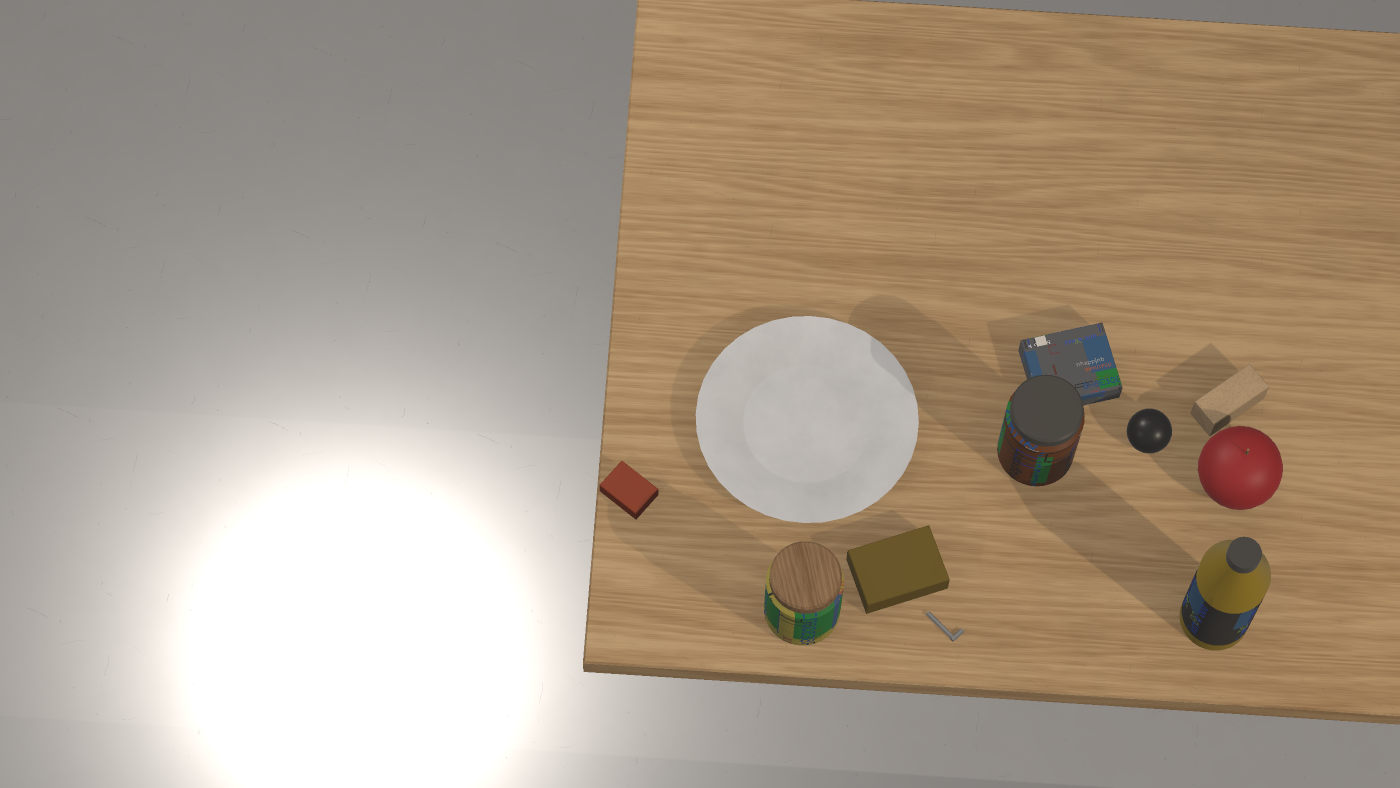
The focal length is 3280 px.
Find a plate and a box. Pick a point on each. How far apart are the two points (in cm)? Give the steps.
Plate: pixel (807, 419), depth ≈ 313.1 cm
Box: pixel (1075, 361), depth ≈ 313.1 cm
Difference in the image plane ≈ 26.1 cm
Depth difference = 313.1 - 313.1 = 0.0 cm
Distance = √(difference in the image plane² + depth difference²) = √(26.1² + 0.0²) = 26.1 cm
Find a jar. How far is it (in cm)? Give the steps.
Position in the image: (803, 593)
Edges: (765, 590), (842, 596)
Apparent span = √((842 - 765)² + (596 - 590)²) = 77 px
Real span ≈ 6.9 cm
Distance = focal length × real span / apparent span = 3280 × 6.9 / 77 = 293.9 cm
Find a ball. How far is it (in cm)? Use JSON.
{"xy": [1149, 431], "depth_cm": 308.9}
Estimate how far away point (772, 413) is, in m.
3.133
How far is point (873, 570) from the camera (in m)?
3.050
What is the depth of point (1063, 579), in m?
3.076
